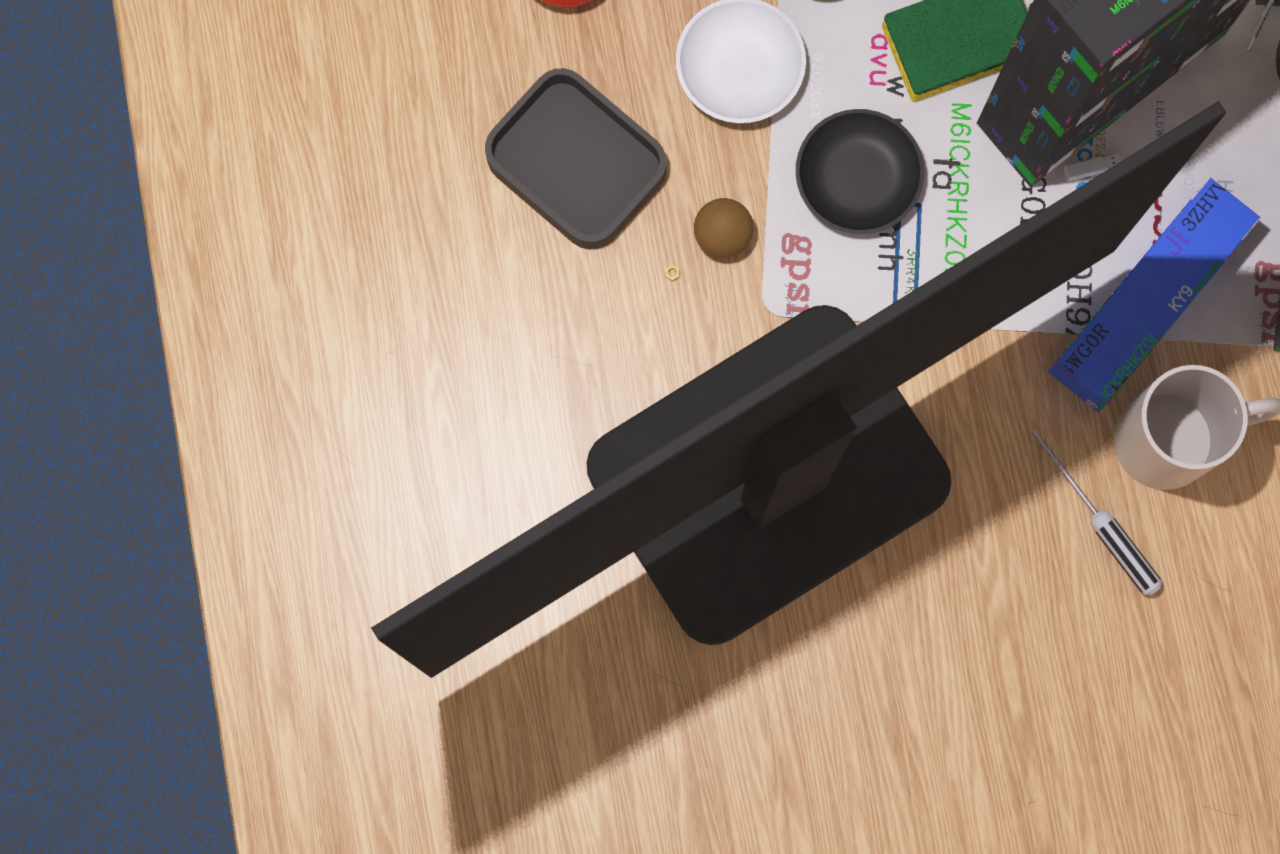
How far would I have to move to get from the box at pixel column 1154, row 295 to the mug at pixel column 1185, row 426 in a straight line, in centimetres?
10

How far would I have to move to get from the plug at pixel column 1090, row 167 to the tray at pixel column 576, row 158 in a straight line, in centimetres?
37

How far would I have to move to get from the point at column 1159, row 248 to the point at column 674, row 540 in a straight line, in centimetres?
40

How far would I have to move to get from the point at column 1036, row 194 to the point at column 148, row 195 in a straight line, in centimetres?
64

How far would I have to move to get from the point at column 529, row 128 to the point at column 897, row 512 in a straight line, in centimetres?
38

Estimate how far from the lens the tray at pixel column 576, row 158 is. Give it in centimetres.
182

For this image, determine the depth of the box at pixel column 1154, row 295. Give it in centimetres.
176

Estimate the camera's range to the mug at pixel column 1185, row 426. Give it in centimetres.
178

